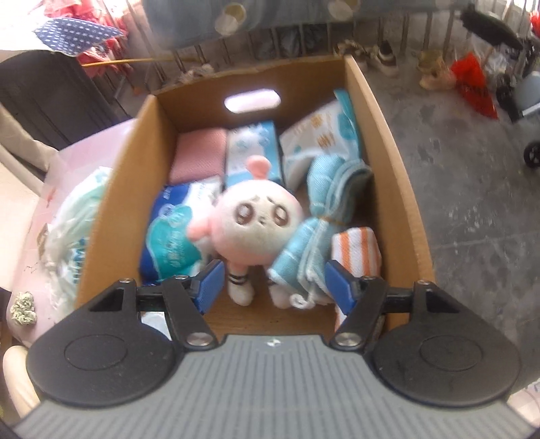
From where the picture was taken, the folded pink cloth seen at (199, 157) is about 0.335 meters away.
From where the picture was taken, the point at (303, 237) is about 0.218 meters away.
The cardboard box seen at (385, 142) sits 0.188 meters from the camera.
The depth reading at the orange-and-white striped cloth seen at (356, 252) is 0.193 meters.
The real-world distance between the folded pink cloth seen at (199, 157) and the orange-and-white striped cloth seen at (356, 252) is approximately 0.245 meters.
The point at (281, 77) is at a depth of 0.304 meters.
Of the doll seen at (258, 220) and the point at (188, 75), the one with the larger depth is the point at (188, 75).
